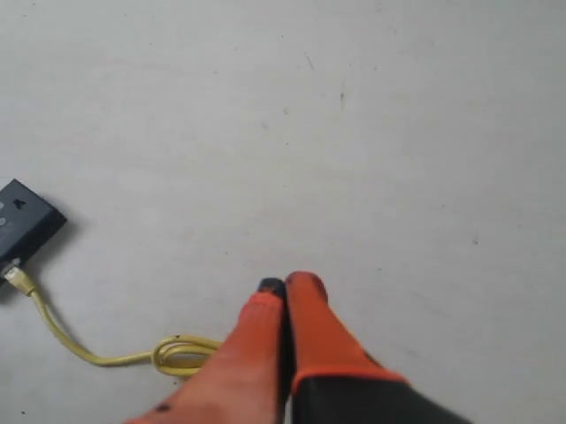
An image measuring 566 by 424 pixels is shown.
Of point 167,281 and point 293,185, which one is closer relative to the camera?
point 167,281

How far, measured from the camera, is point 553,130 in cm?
40.6

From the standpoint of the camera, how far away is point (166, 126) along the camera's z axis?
42.9 centimetres

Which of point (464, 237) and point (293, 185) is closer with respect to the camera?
point (464, 237)

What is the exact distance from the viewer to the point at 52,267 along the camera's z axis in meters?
0.354

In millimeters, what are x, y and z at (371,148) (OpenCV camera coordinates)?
(83, -42, 404)

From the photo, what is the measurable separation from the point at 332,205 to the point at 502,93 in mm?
212

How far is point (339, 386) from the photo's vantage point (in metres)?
0.068

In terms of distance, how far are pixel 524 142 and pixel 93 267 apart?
39.0cm

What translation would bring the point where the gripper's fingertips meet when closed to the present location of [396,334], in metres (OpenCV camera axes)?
(0.081, 0.068, 0.197)

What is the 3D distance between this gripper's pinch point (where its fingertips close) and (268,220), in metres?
0.250

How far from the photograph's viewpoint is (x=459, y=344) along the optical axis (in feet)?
1.024

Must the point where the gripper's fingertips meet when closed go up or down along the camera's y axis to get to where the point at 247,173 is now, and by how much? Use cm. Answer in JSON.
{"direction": "up", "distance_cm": 5.3}

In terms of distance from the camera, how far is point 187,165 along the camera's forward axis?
1.321ft

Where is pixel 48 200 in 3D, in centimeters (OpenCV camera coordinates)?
(-20.7, 0.5, 38.9)

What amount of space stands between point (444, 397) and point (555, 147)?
24.6cm

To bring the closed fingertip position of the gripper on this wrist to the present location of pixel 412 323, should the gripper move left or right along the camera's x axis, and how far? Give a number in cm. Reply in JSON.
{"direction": "right", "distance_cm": 9.4}

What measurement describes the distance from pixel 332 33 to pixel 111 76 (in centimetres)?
24.5

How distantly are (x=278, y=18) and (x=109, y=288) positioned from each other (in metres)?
0.347

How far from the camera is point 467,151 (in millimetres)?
398

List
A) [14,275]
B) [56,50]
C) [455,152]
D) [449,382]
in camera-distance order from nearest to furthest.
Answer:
[449,382] < [14,275] < [455,152] < [56,50]

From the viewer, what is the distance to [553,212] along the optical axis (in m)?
0.363

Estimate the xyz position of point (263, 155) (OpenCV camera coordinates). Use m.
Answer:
(-0.018, -0.036, 0.405)

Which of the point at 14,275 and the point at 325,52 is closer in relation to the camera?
the point at 14,275

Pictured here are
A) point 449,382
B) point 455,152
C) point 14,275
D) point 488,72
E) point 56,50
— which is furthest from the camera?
point 56,50

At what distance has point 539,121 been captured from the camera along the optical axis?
41.1 cm

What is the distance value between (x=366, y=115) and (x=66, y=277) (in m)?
0.301
